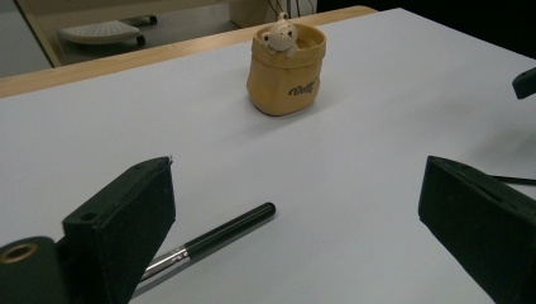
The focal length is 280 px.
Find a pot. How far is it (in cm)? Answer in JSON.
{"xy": [286, 76], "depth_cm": 27.8}
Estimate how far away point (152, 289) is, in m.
0.179
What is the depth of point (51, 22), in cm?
111.6
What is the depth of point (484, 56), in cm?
45.8
